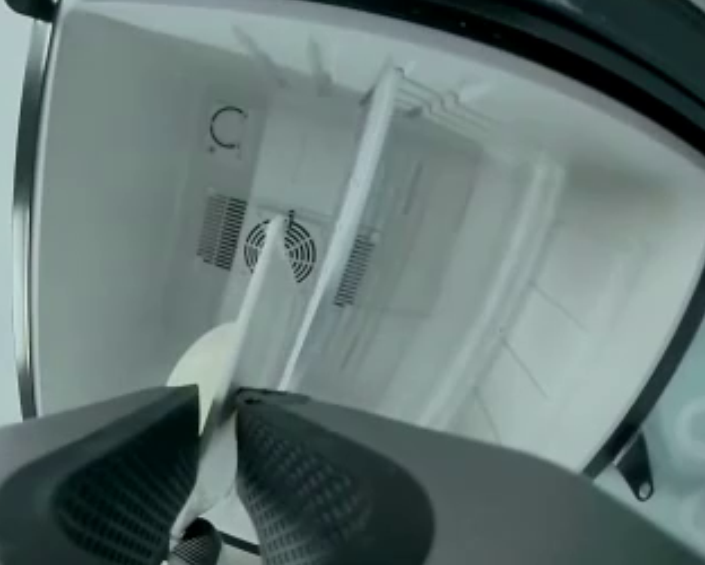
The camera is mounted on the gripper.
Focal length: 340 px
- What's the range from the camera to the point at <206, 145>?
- The camera is 32.8 cm from the point at <206, 145>.
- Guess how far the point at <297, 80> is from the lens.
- Estimated at 24.7 cm.
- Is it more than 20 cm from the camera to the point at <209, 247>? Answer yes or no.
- yes
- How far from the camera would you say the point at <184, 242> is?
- 37.0 cm, roughly.
